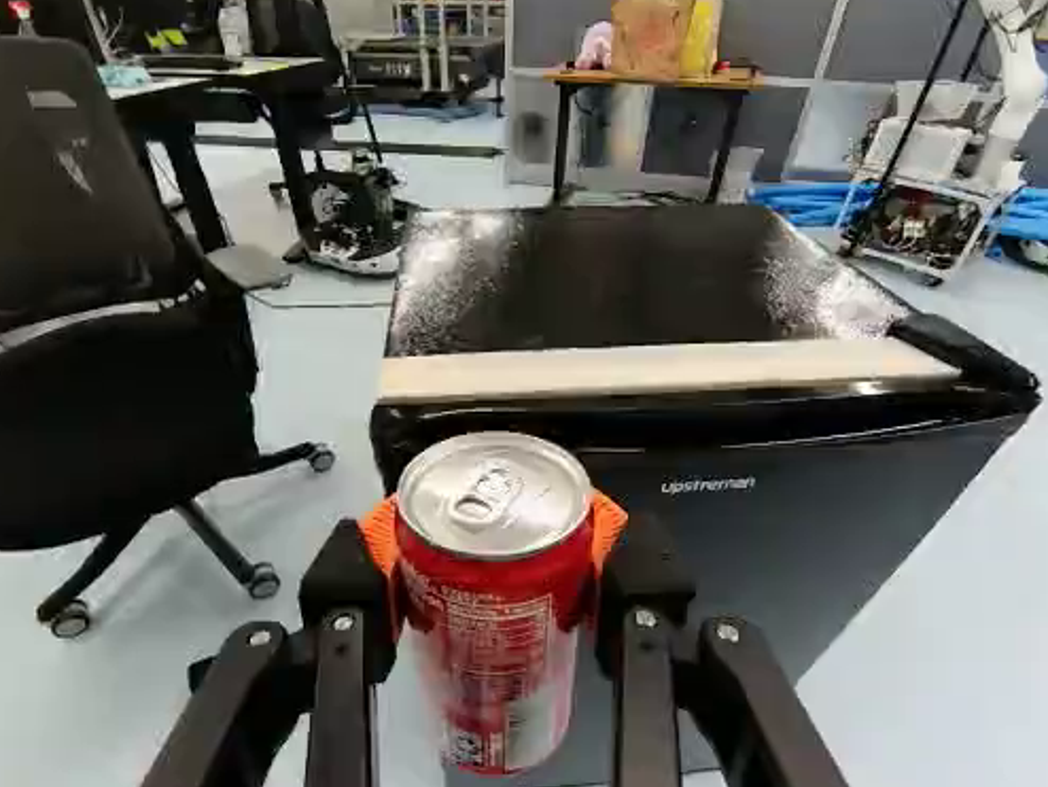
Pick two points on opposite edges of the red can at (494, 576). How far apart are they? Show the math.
Actual size ≈ 11.4 cm
Endpoints: (494, 433), (494, 773)
Apparent size = 773 - 433 = 340 px
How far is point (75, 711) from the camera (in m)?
0.901
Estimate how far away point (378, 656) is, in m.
0.132
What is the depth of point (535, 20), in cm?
273.6
